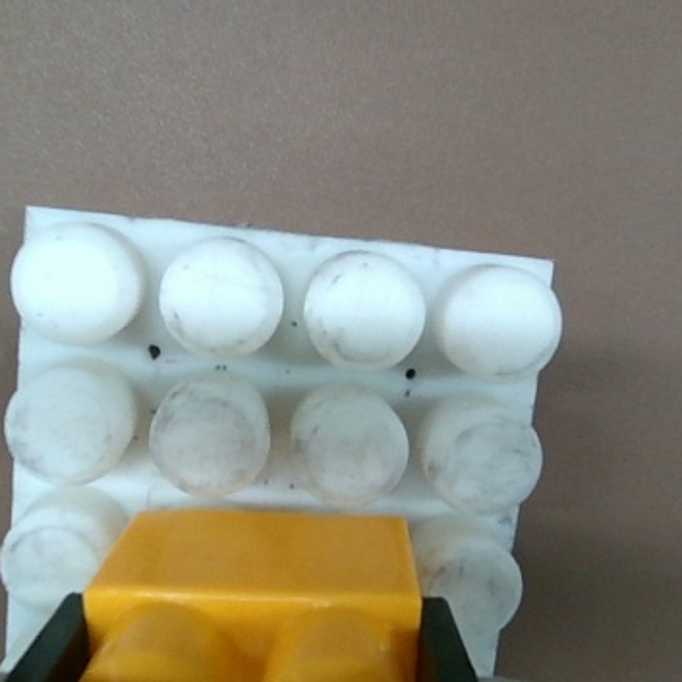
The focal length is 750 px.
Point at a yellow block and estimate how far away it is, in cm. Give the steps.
Location: (265, 626)
Edges: (93, 647), (414, 658)
Span in the image = √((414 − 93)² + (658 − 647)²) = 321 px
Actual span ≈ 5.8 cm
Distance from the camera = focal length × actual span / span in the image = 750 × 5.8 / 321 = 13.6 cm
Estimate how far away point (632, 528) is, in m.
0.20
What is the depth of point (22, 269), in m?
0.16
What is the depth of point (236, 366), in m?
0.18
